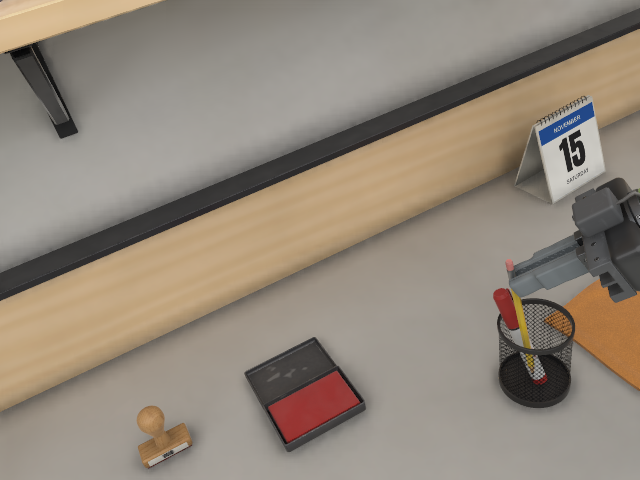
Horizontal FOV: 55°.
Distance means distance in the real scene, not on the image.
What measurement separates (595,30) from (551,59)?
0.134 metres

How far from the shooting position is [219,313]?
0.946 metres

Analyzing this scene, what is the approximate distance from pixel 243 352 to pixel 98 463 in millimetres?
231

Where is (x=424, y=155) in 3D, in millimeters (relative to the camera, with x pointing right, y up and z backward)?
(169, 137, -994)

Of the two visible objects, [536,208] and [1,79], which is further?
[536,208]

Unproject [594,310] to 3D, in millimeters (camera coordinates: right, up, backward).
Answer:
(359, -92, -803)

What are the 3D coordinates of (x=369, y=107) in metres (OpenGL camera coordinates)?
(0.078, 0.210, -0.974)

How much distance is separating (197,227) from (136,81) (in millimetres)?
211

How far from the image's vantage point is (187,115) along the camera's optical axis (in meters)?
0.846

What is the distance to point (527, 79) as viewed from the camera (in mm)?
1016

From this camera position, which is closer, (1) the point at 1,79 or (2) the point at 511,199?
(1) the point at 1,79

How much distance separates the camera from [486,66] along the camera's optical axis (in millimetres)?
1040

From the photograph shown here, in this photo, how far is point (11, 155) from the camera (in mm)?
769

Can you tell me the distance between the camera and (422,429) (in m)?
0.715

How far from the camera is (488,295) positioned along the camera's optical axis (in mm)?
867

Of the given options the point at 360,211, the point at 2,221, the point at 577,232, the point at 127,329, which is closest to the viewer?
the point at 577,232

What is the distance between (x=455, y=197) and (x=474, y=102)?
6.67 inches

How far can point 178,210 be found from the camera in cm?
85.7

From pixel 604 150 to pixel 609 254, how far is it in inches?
25.68

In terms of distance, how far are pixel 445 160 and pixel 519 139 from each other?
157mm

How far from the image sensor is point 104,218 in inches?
33.97

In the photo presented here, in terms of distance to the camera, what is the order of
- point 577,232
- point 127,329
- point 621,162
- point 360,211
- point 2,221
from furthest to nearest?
point 621,162 > point 360,211 > point 127,329 > point 2,221 > point 577,232

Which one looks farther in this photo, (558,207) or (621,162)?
(621,162)
